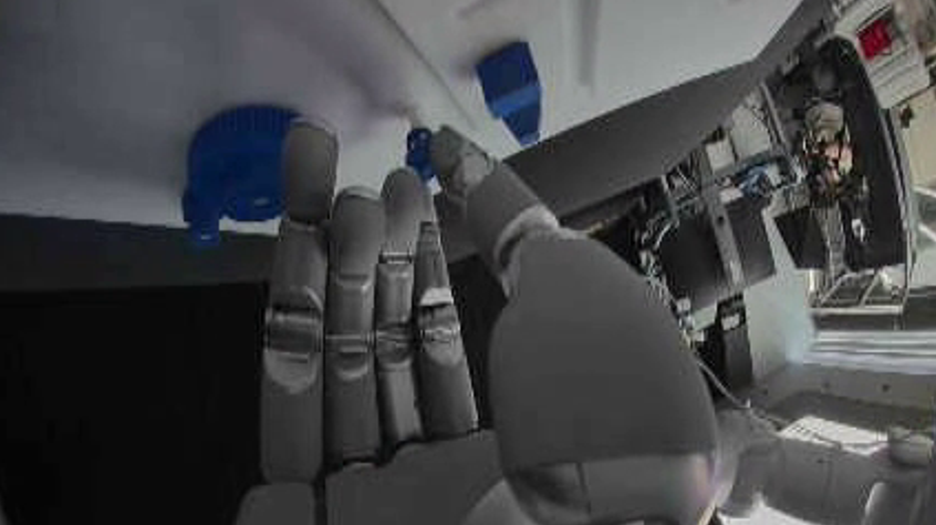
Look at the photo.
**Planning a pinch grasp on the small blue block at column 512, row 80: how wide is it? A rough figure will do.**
Approximately 2 centimetres

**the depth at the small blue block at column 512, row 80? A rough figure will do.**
Approximately 10 centimetres

